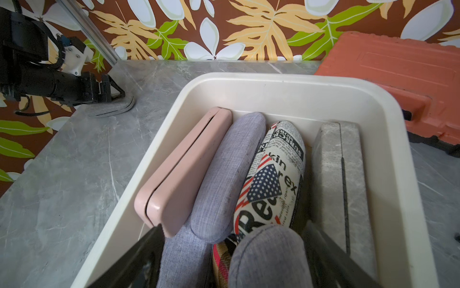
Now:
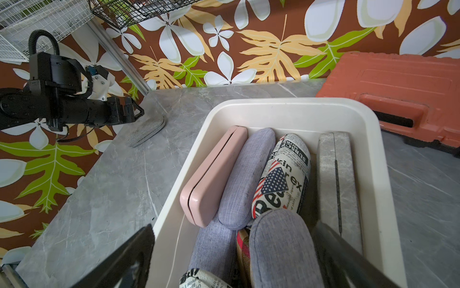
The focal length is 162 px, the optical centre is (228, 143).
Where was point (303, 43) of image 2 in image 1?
[300, 15]
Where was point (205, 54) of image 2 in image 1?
[185, 19]
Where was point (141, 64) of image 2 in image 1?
[106, 25]
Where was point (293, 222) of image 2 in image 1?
[292, 248]
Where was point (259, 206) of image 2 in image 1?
[243, 219]
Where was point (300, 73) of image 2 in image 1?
[293, 53]
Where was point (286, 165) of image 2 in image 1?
[280, 162]
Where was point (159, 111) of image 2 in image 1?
[129, 86]
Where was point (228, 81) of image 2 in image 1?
[212, 56]
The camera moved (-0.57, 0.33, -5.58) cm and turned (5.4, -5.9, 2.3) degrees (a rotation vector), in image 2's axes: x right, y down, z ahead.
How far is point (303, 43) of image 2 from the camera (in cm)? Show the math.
Match in image 1: (300, 15)
Lens distortion: small, but non-square pixels can throw off triangulation
Depth by eye ≈ 45.1 cm
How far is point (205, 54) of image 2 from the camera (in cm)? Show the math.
Match in image 1: (185, 19)
Lens distortion: small, but non-square pixels can throw off triangulation
Depth by eye ≈ 57.8 cm
